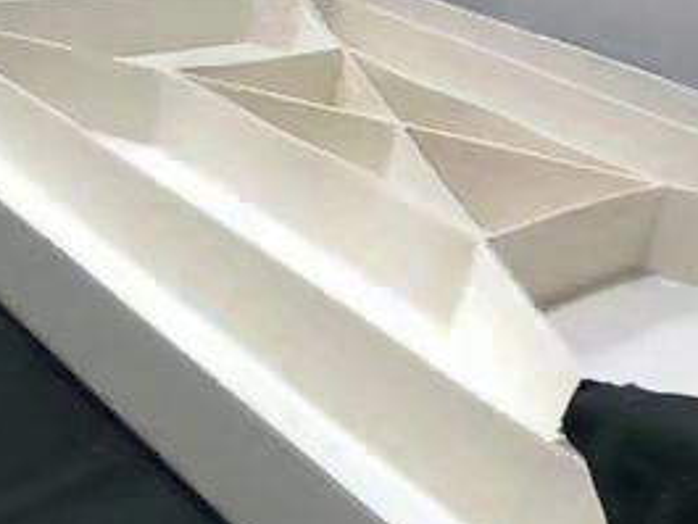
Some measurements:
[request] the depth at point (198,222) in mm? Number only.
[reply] 327
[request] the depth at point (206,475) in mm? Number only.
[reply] 261
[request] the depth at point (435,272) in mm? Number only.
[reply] 349
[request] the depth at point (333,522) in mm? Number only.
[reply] 232
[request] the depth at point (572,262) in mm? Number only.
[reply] 383
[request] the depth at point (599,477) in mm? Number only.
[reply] 100
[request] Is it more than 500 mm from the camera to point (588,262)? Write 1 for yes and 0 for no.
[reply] 0
